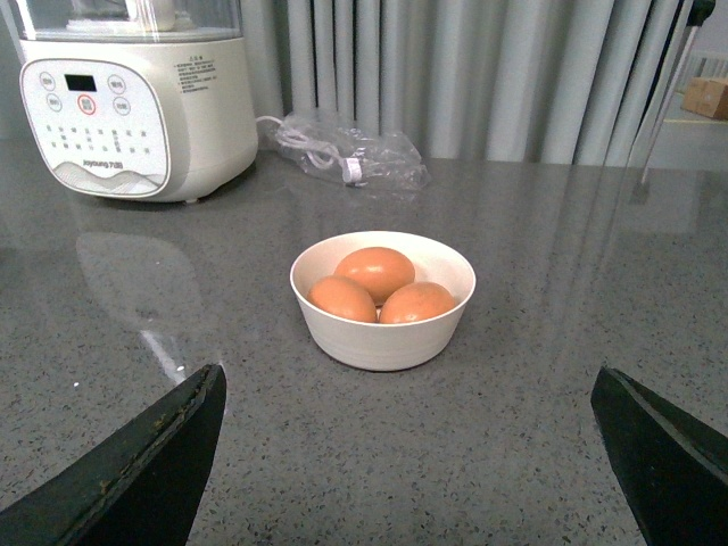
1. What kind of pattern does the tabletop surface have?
The dark grey tabletop is covered in fine speckles.
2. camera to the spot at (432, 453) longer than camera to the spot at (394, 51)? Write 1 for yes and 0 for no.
0
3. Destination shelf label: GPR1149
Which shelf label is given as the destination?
The destination shelf label is GPR1149.
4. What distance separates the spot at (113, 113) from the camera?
About 42.5 centimeters.
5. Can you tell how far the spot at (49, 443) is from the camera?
Around 22.9 centimeters.
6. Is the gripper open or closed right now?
The gripper is open, with its two black fingers spread wide apart.
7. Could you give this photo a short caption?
Brown eggs in a white bowl
